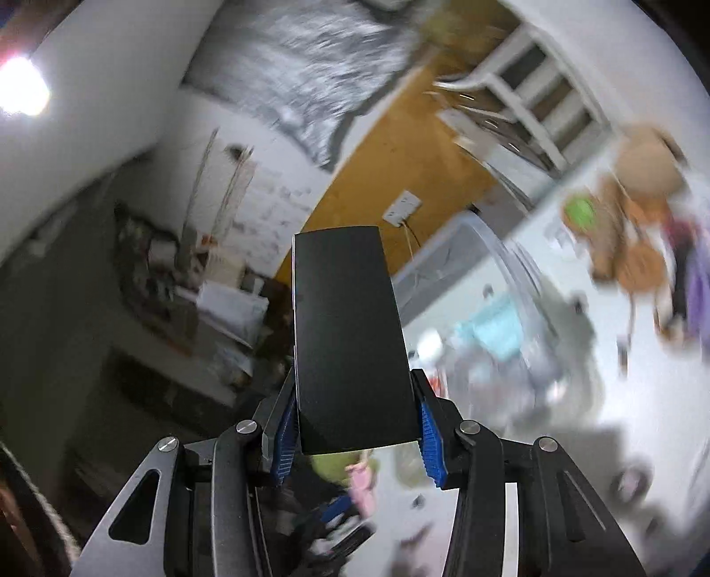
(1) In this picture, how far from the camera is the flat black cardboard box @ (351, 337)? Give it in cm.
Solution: Its depth is about 11.0 cm.
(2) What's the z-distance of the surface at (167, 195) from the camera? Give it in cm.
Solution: Roughly 109.0 cm from the viewpoint.
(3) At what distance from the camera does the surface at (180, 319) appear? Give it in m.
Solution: 1.752 m, roughly.
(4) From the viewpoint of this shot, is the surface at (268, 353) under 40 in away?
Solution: no
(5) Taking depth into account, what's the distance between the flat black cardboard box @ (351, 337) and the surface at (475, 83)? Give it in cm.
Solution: That's roughly 53.5 cm.
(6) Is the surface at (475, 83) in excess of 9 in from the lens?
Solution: yes
